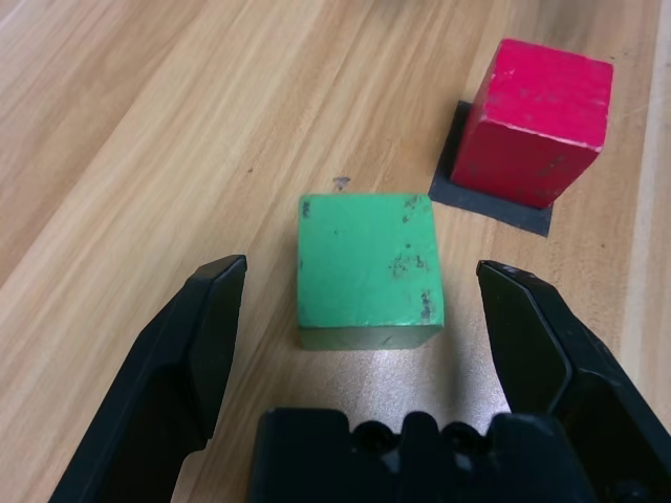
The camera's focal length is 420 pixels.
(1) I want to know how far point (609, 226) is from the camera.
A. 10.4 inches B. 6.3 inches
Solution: B.
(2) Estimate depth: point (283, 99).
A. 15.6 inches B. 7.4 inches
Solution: B.
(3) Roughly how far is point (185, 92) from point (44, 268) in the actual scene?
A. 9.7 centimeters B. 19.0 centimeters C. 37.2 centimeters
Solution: A.
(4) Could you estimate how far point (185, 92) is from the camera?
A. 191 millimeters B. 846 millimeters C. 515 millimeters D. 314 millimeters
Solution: A.
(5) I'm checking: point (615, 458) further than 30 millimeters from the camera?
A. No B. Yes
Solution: B.
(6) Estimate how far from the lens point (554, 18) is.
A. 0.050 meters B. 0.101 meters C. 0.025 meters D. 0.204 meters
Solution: D.
